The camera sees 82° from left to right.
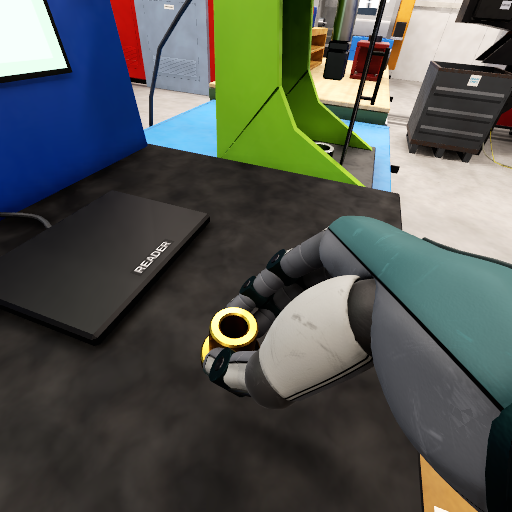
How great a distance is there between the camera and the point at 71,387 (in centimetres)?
20.6

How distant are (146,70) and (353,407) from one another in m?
7.638

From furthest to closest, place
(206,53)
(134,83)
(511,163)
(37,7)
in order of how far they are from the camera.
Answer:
1. (134,83)
2. (206,53)
3. (511,163)
4. (37,7)

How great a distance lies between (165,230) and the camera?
33.5 centimetres

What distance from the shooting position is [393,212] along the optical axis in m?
0.428

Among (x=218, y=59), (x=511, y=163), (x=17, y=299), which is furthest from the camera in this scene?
(x=511, y=163)

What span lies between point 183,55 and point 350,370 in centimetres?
712.9

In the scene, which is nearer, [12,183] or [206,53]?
[12,183]

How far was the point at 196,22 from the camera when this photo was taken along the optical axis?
5.389m

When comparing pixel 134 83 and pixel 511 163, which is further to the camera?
pixel 134 83

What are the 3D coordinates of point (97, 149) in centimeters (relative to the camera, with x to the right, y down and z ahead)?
(-25.2, -16.9, 46.5)

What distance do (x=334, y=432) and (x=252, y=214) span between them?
0.275m

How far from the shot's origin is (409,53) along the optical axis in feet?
30.464

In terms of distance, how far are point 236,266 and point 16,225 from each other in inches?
10.61

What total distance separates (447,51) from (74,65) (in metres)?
12.115

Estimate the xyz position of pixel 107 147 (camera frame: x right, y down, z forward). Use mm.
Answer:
(-245, -179, 482)

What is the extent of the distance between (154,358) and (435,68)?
15.866 ft

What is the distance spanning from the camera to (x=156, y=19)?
5579 millimetres

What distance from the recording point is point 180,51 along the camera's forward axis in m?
5.772

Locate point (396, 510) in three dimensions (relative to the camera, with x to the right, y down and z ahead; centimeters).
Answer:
(7.9, 14.4, 16.5)

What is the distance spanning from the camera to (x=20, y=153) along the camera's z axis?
1.185 feet

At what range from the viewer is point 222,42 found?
528mm

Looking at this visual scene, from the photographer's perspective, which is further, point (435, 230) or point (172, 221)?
point (435, 230)
